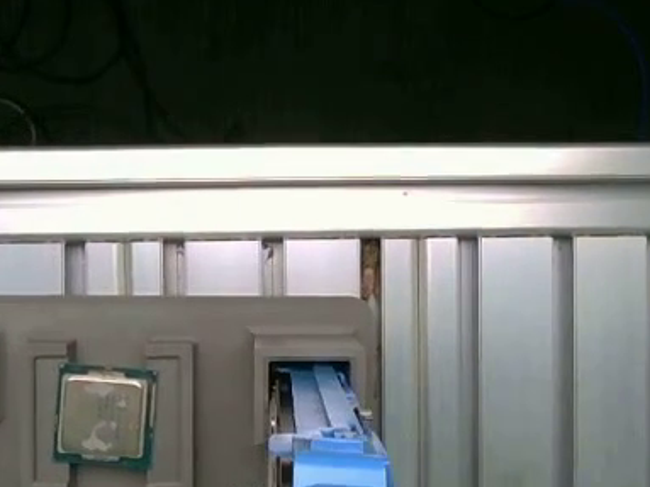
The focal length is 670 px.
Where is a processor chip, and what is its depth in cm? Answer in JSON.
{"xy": [106, 403], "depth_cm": 24.9}
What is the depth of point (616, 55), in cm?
111.4
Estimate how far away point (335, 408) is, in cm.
16.9
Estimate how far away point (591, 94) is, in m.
1.115
